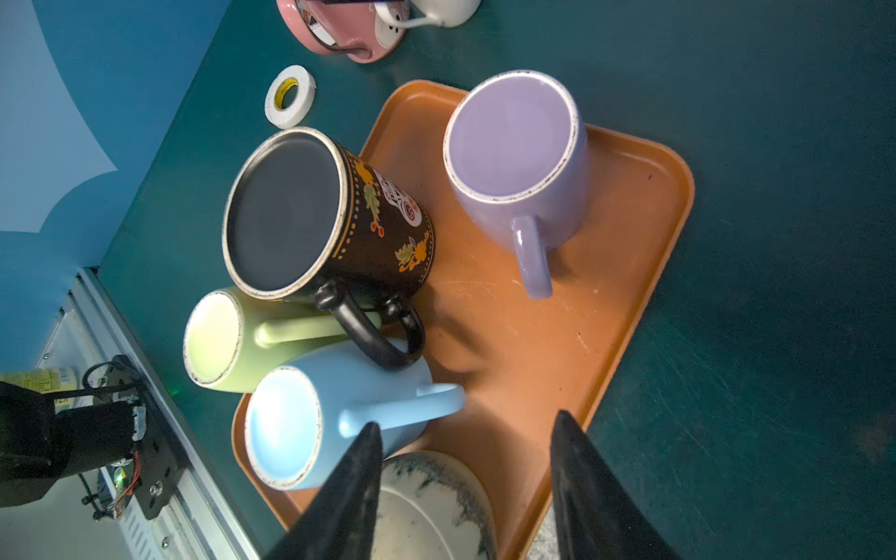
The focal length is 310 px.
> To guide a person at the camera from the purple mug at pixel [514, 150] to the pink mug at pixel [334, 28], do I say go left or right?
Left.
> If a sheet were pulled sideways across the picture so it covered the purple mug at pixel [514, 150] before the pink mug at pixel [334, 28], which side would it come from, left or right?
Right.
> If a level laser beam moves upward across the image from its bottom, which of the purple mug at pixel [514, 150] or the pink mug at pixel [334, 28] does it cross first?
The purple mug.
